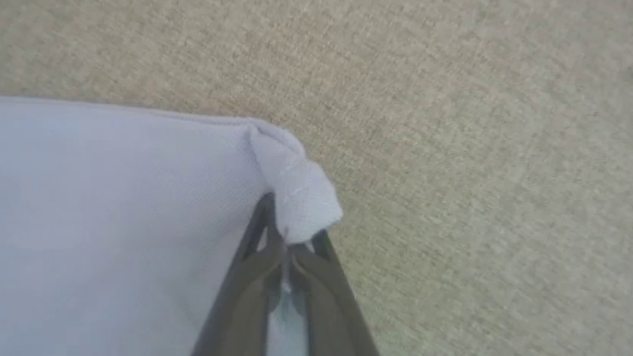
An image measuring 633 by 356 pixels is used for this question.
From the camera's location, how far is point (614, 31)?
0.449 feet

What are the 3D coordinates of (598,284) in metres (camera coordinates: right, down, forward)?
(0.093, 0.035, 0.133)

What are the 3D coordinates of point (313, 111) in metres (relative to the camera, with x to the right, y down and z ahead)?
(-0.001, -0.021, 0.116)

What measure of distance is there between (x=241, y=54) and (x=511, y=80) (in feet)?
0.290

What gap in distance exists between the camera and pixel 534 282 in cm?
12.9

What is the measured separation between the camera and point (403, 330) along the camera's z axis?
0.122 m

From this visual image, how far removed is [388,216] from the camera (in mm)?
121

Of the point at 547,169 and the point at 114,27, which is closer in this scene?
the point at 114,27

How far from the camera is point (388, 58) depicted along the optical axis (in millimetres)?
121

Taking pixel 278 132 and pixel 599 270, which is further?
pixel 599 270

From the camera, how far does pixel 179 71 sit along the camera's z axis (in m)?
0.109

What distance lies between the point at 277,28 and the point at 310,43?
1.1cm

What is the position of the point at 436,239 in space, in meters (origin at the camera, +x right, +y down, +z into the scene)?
(0.038, 0.019, 0.123)

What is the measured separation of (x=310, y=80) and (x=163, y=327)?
86 mm

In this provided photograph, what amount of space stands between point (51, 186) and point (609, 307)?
18.2 cm

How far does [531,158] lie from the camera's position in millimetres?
129

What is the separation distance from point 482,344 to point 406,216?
48 mm

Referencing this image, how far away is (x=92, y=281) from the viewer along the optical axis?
0.103 m

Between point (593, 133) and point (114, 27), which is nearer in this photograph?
point (114, 27)

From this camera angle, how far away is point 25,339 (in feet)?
0.329
